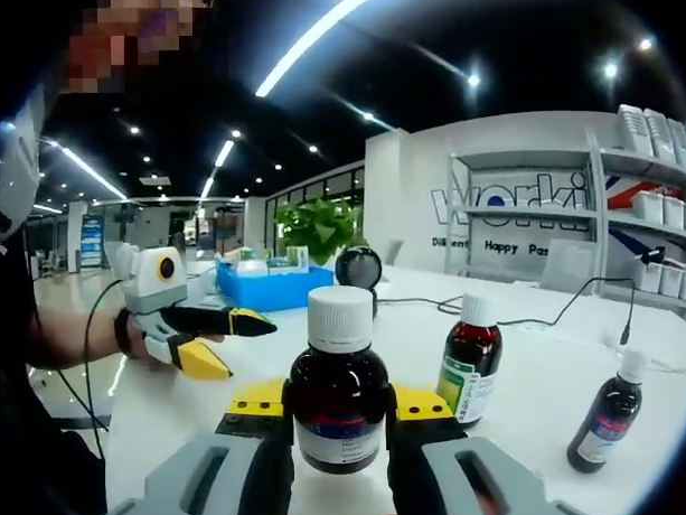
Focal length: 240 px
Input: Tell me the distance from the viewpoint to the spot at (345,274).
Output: Estimated at 0.444 meters.
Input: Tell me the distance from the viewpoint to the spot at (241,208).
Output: Estimated at 6.135 meters.
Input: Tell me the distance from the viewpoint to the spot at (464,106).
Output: Estimated at 2.278 meters.
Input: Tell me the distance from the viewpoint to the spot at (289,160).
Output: Estimated at 4.833 meters.
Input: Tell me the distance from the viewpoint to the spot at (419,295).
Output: Estimated at 0.644 meters.
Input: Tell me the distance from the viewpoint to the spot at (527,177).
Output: Estimated at 1.854 meters.
